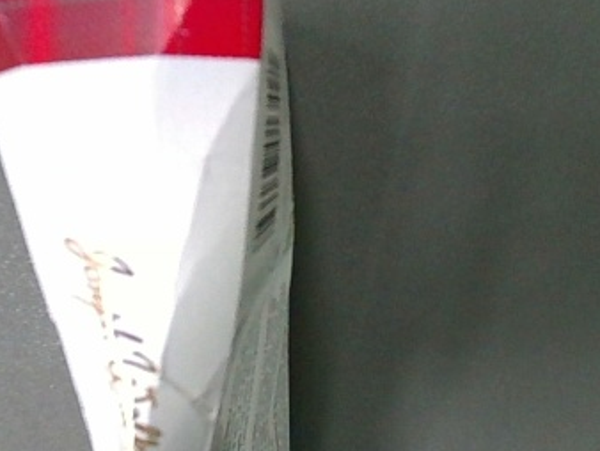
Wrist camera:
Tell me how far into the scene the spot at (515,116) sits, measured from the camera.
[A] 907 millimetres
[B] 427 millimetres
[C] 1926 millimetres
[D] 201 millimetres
[D]
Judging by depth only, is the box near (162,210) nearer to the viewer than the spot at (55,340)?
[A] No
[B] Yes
[B]
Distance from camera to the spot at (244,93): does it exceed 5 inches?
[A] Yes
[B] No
[B]
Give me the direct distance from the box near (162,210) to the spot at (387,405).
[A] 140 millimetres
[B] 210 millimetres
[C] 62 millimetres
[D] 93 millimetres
[A]
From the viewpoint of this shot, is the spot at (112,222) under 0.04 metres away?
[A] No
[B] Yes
[A]
